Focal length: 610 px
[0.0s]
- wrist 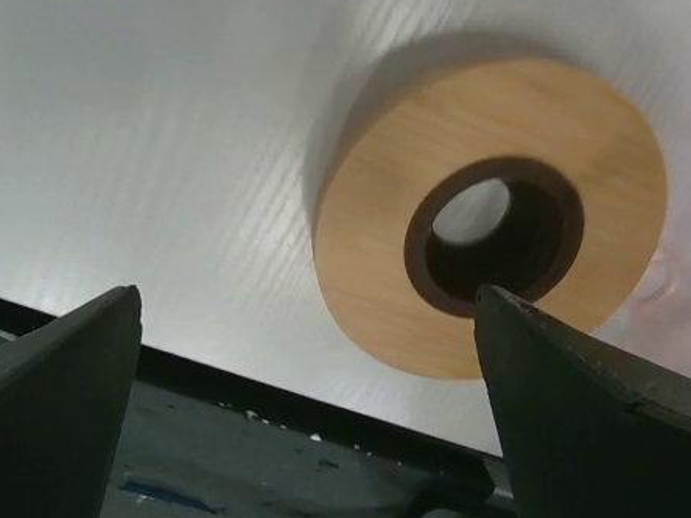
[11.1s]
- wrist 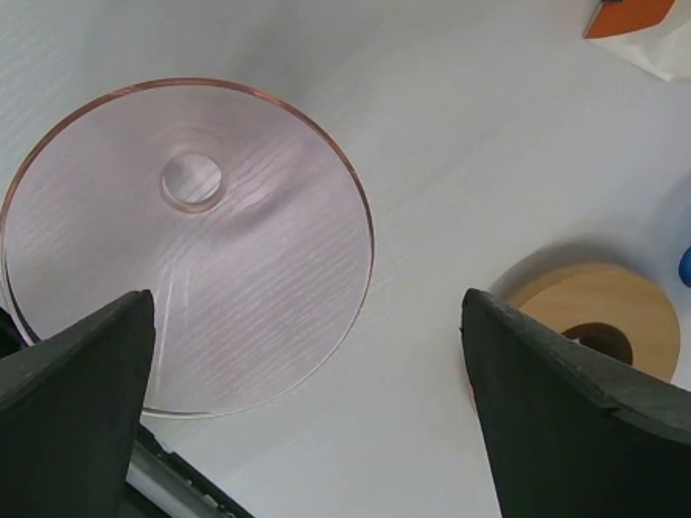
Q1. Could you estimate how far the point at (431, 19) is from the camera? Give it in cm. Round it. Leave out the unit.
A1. 27

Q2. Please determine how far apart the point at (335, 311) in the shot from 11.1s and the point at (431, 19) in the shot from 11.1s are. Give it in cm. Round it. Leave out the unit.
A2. 14

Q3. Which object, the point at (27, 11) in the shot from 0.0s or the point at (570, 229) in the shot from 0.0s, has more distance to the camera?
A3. point at (570, 229) in the shot from 0.0s

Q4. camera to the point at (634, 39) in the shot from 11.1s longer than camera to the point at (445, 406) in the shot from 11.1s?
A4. no

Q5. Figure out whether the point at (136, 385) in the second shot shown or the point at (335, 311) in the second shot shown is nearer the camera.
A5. point at (136, 385) in the second shot shown

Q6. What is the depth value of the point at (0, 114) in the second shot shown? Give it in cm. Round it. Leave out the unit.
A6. 24

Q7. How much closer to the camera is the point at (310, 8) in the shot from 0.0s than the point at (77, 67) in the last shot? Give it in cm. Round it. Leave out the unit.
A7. 6

